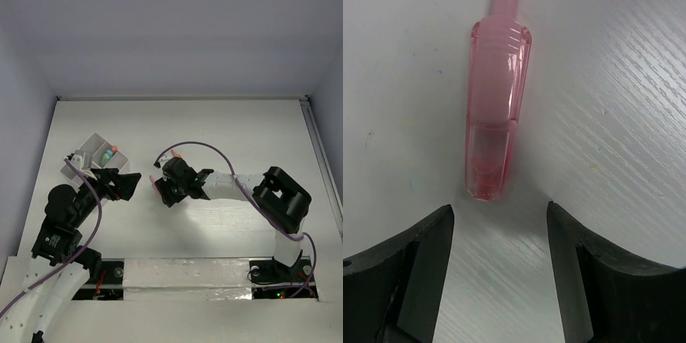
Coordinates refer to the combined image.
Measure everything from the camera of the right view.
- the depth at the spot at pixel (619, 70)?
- 5.1 in
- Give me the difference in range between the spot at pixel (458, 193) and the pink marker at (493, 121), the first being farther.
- 1.0 in
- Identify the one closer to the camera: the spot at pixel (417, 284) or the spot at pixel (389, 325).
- The spot at pixel (389, 325)
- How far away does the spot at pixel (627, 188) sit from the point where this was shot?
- 5.6 in
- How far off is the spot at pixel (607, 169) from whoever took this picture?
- 5.6 in
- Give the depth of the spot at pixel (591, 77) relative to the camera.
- 5.2 in
